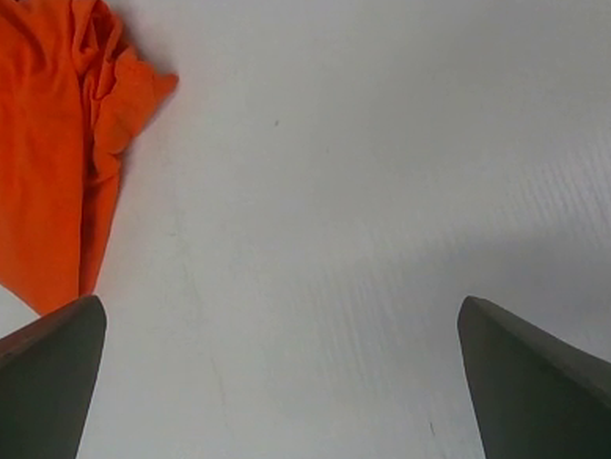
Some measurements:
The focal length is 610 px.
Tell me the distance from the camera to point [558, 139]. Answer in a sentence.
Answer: It's roughly 263 mm from the lens.
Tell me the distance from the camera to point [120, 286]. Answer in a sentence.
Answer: It's roughly 400 mm from the lens.
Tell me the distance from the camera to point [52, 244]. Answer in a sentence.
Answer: It's roughly 388 mm from the lens.
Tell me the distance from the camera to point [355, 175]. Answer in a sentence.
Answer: It's roughly 312 mm from the lens.
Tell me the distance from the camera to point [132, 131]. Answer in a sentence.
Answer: It's roughly 379 mm from the lens.
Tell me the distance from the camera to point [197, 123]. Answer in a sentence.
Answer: It's roughly 366 mm from the lens.
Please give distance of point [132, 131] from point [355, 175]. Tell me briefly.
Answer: Looks like 153 mm.
